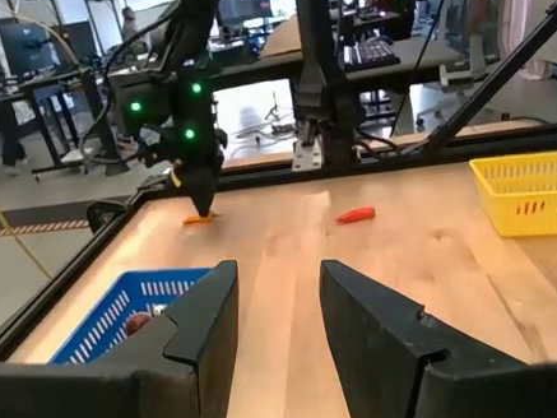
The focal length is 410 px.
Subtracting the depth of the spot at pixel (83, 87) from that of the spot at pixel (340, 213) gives -2892 millimeters.
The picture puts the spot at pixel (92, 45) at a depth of 4145 millimeters.
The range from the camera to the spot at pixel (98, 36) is 4275 millimeters.
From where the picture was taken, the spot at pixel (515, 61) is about 623 millimeters away.
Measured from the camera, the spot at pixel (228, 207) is 671 millimeters away.
